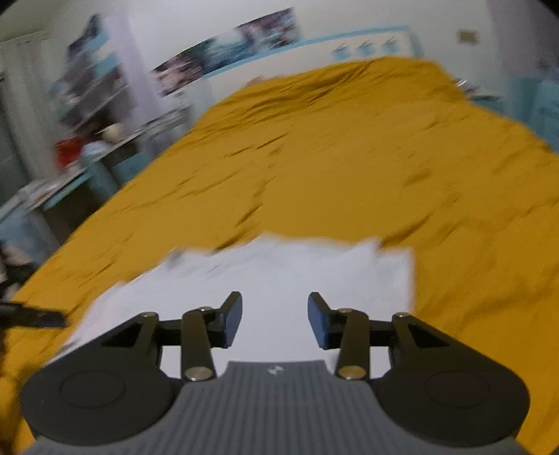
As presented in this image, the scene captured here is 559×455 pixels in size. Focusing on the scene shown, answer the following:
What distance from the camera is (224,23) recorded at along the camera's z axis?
56.86 inches

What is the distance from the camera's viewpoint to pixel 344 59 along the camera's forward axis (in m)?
1.39

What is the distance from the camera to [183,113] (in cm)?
184.3

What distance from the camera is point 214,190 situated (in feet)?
2.17

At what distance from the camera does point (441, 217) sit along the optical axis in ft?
0.96

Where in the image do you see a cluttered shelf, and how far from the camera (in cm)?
(91, 91), 169.7 cm

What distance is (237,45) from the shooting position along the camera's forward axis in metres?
1.54

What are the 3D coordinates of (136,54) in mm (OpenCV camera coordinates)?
(-1287, -1613, 1643)

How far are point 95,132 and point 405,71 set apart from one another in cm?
294.1

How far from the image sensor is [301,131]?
0.92m

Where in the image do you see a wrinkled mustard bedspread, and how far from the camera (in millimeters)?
(349,168), 504 millimeters

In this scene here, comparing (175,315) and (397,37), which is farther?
(397,37)

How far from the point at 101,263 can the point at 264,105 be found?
1.19 m

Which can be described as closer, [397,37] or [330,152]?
[330,152]

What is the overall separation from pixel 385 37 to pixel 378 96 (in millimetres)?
661

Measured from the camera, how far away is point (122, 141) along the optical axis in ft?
5.70

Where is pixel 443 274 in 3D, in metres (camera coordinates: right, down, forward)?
(0.167, 0.041, 0.225)

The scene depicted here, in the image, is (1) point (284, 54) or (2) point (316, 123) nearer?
(2) point (316, 123)

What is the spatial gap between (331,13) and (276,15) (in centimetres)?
38.5
